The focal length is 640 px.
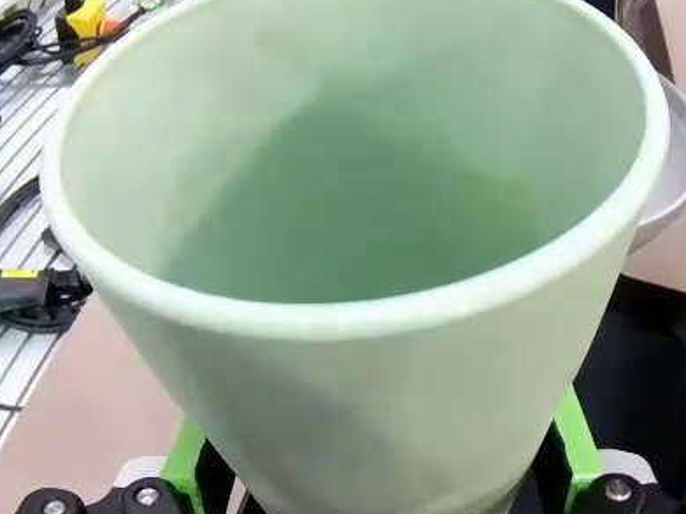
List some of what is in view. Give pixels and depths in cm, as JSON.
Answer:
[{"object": "cup", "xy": [348, 200], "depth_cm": 13.2}]

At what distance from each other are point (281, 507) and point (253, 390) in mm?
52

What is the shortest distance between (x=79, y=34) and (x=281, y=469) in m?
0.893

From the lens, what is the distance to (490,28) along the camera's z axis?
100 millimetres

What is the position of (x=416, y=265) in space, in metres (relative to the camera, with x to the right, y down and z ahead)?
(0.016, 0.002, 0.140)

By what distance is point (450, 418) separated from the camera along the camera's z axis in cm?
6.9

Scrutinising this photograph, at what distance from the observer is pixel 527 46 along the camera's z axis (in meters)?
0.096

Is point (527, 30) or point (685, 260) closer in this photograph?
point (527, 30)

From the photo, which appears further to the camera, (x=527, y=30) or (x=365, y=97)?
(x=365, y=97)

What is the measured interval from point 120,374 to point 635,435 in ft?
1.126

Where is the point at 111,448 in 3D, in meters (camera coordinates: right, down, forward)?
(-0.143, 0.119, 0.365)

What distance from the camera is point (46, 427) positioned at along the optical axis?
369 millimetres

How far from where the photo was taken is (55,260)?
0.628 meters

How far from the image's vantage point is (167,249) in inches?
4.23

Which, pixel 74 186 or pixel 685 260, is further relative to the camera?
pixel 685 260

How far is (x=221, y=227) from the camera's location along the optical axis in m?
0.120

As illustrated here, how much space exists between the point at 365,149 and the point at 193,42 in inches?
1.62

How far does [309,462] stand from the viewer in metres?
0.079
